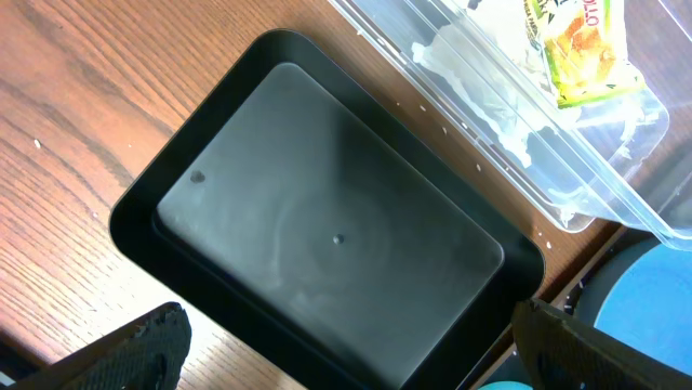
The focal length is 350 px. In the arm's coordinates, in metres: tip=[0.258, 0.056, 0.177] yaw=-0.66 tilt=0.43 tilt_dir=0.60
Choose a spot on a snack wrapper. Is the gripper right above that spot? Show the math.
Snack wrapper: pixel (575, 27)
Going straight down, the gripper lands at: (314, 225)
Error right in the image ≈ 0.176 m
Error up in the image ≈ 0.145 m
Image right, in the arm's axes = (cos(yaw), sin(yaw)) = (cos(-0.66), sin(-0.66)) = (0.790, -0.613)
Image up, in the arm's axes = (-sin(yaw), cos(yaw)) = (0.613, 0.790)
Move = error right × image right + error up × image up = 0.176 × (0.790, -0.613) + 0.145 × (0.613, 0.790) = (0.228, 0.007) m
Goal = tip + move = (0.258, 0.056) + (0.228, 0.007) = (0.486, 0.063) m
Length of the move = √(0.228² + 0.007²) = 0.228 m
Lined up (within 0.02 m)? 0.228 ≥ 0.02, so no
